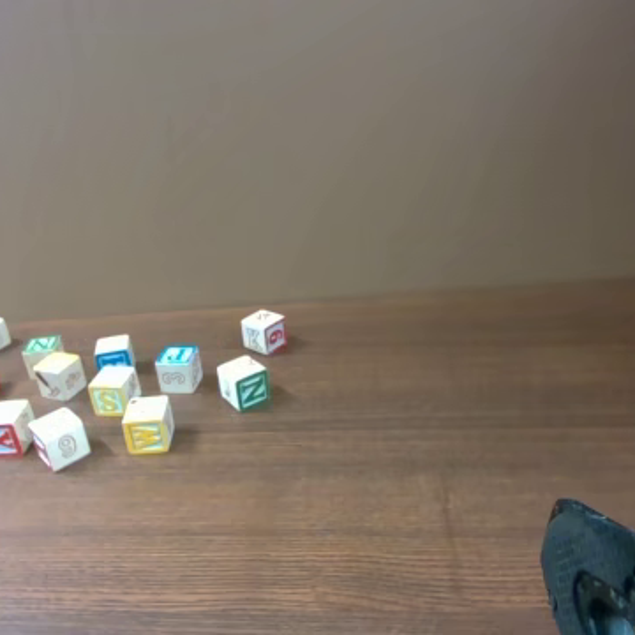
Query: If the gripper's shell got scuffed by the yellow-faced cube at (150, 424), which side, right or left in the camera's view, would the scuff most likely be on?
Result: Left.
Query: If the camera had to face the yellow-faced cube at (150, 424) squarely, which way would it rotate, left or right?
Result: Left.
